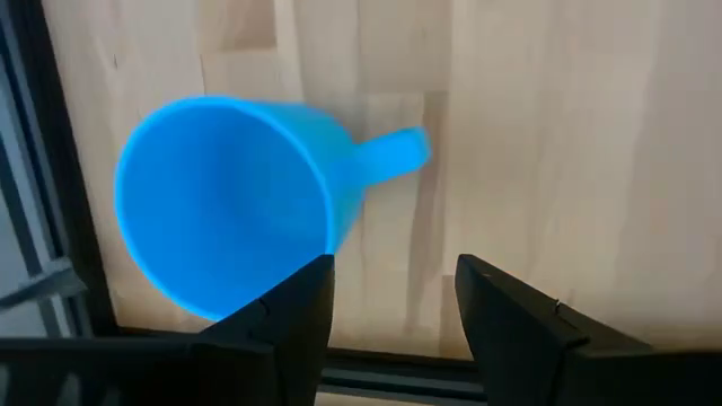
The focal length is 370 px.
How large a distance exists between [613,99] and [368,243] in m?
0.150

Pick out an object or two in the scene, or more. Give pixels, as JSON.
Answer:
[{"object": "small light-blue cup", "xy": [226, 214]}]

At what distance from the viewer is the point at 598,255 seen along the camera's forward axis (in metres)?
0.204

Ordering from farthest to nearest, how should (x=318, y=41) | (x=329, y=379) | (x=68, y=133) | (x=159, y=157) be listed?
(x=68, y=133), (x=318, y=41), (x=159, y=157), (x=329, y=379)

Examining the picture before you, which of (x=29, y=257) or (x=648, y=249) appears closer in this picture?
(x=648, y=249)

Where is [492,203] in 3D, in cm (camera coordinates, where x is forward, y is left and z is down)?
(20.5, -7.2, -0.2)

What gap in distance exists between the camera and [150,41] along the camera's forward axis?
8.15 inches

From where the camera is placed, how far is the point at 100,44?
0.211 m

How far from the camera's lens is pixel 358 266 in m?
0.228

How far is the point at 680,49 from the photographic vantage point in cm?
17.2

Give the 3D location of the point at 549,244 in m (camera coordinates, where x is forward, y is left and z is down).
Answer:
(0.206, -0.105, 0.021)

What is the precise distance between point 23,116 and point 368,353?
0.852ft

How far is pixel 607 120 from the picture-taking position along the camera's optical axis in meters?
0.185

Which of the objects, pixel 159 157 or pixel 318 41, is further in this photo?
pixel 318 41

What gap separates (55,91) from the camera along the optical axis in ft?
0.720

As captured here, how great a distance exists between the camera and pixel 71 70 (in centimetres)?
21.8

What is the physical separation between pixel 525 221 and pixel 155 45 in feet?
0.766
